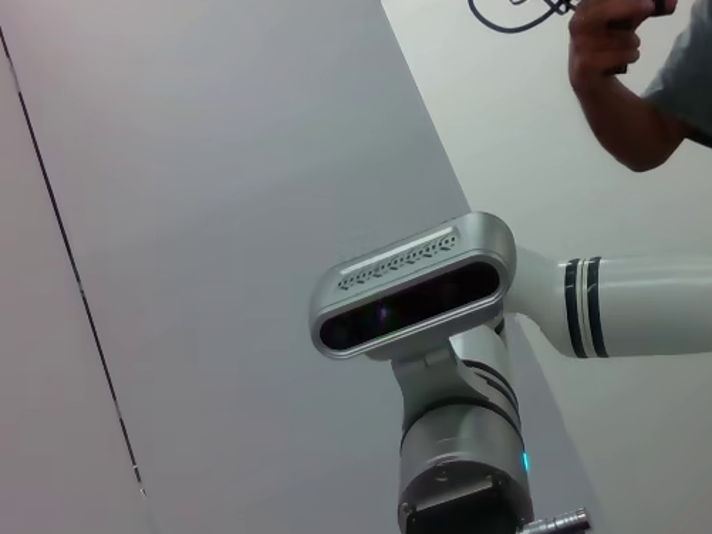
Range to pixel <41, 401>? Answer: 80.2 cm.
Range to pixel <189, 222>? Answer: 90.8 cm.
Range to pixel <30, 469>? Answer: 75.9 cm.
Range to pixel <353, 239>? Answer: 87.8 cm.
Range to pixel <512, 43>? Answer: 202.2 cm.
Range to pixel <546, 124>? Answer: 195.7 cm.
